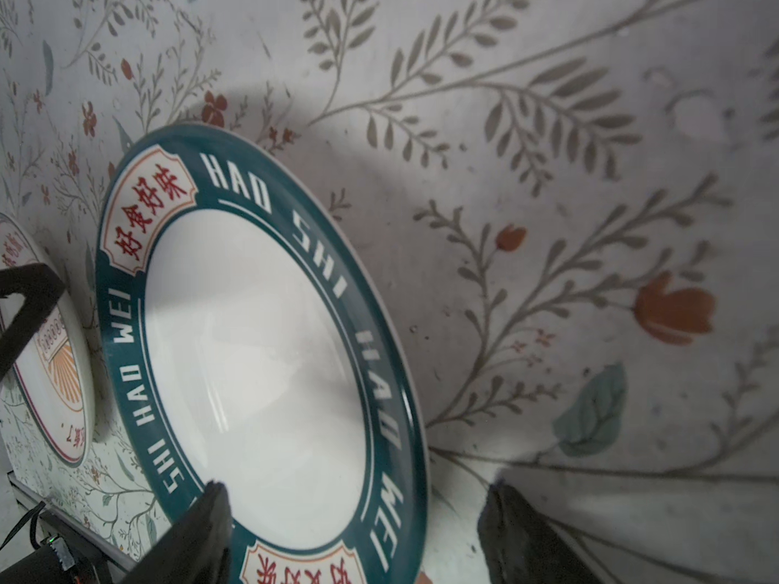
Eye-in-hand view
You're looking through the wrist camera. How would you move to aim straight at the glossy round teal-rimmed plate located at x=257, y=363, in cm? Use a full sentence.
The alignment correction needed for the glossy round teal-rimmed plate located at x=257, y=363 in the end effector's frame is 4.0 centimeters left and 0.4 centimeters up.
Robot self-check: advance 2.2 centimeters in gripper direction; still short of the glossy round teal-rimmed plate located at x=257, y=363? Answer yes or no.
Yes.
